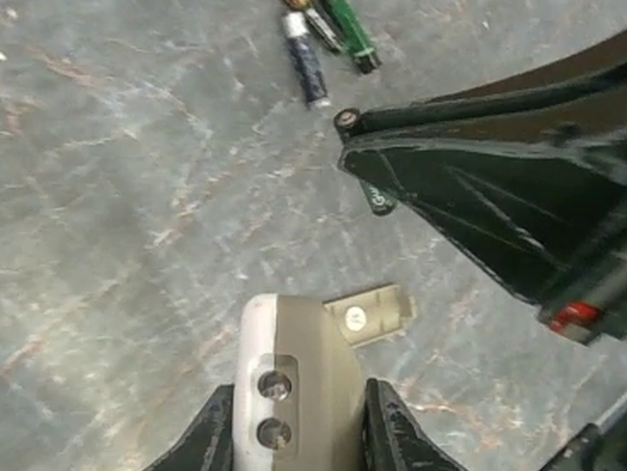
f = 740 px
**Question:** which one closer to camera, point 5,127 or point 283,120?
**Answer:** Point 5,127.

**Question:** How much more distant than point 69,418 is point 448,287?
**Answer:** Around 12.8 cm.

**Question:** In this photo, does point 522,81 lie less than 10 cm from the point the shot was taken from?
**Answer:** No.

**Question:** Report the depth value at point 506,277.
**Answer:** Around 23.5 cm.

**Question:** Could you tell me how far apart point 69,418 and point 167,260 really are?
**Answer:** Around 7.1 cm.

